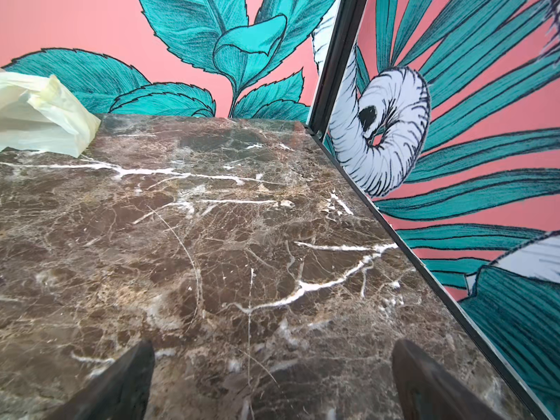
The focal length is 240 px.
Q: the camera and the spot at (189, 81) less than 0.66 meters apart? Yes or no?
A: Yes
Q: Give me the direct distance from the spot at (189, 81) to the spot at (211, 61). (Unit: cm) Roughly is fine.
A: 5 centimeters or so.
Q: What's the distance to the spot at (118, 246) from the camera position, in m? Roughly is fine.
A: I'd estimate 0.20 meters.
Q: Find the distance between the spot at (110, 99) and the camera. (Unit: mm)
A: 364 millimeters.
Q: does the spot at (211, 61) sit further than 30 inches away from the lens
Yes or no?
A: No
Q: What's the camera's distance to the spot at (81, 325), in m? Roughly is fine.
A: 0.15 meters.
